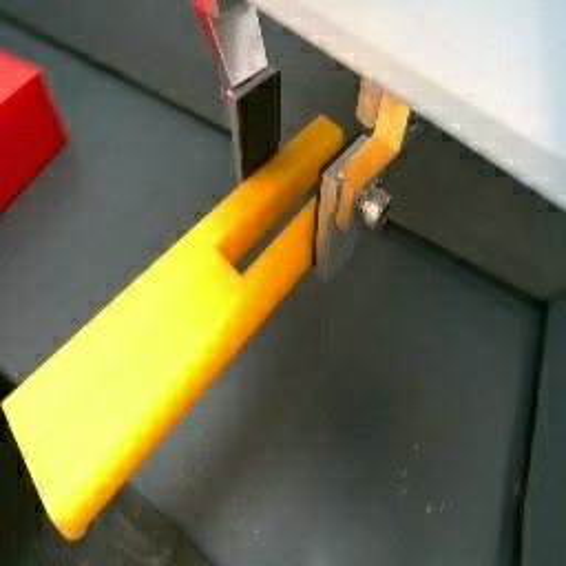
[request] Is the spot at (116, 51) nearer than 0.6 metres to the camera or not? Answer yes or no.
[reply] yes
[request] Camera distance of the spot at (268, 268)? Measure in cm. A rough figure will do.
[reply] 13 centimetres, roughly.
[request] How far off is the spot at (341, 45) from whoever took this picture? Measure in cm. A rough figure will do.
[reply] 8 centimetres from the camera.
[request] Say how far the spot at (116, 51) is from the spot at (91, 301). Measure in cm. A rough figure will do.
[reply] Straight line: 21 centimetres.
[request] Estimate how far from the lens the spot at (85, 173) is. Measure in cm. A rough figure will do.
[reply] About 29 centimetres from the camera.
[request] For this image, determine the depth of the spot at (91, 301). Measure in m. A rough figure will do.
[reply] 0.24 metres, roughly.
